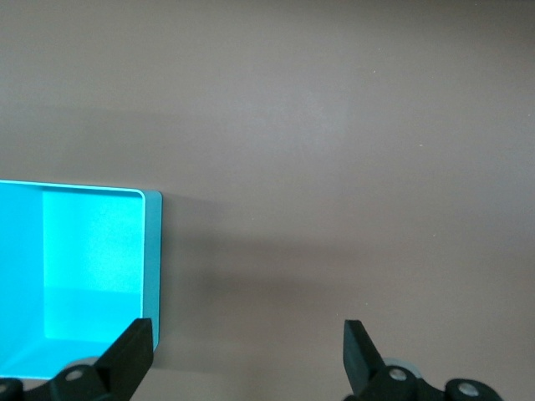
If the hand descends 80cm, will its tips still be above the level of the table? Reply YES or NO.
NO.
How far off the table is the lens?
58.8cm.
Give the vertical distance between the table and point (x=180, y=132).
0.0cm.
